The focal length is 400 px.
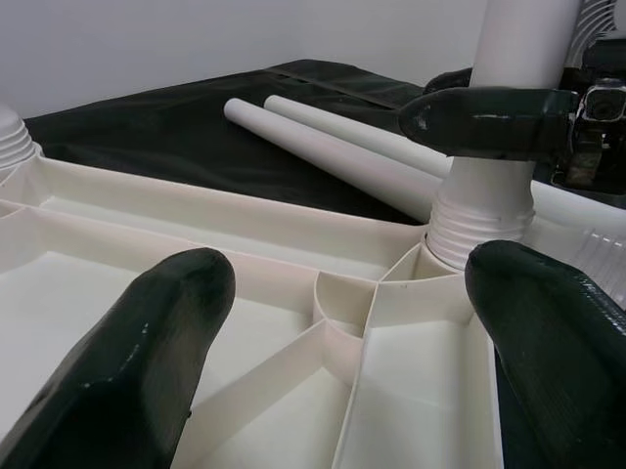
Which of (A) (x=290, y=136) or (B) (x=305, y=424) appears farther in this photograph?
(A) (x=290, y=136)

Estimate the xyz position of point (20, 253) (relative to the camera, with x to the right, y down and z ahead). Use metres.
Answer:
(-0.188, 0.015, 0.244)

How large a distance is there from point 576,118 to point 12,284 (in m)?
0.30

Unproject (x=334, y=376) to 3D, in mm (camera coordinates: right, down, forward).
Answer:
(7, 71, 191)

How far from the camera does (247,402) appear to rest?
17.5cm

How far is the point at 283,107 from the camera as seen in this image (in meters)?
0.45

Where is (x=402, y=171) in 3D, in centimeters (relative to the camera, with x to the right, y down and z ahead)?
(7.0, -5.0, 33.1)

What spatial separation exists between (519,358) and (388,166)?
27.1 cm

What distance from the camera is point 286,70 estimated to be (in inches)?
25.62

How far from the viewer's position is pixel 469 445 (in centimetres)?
16.1

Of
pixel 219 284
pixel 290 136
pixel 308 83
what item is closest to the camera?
pixel 219 284

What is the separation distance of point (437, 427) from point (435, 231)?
0.10 metres

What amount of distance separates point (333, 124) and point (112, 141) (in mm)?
235

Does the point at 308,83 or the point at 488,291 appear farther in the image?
the point at 308,83

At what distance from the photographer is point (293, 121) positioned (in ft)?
1.34

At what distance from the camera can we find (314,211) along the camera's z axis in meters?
0.25

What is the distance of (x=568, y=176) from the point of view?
0.16 m

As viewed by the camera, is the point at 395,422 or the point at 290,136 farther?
the point at 290,136

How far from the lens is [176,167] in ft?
1.25

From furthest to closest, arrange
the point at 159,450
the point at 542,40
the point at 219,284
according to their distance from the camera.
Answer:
the point at 542,40 > the point at 219,284 > the point at 159,450

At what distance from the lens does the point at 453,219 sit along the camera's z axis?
0.21m

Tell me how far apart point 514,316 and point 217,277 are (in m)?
0.07

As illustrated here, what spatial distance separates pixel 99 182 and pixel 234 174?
0.13 metres
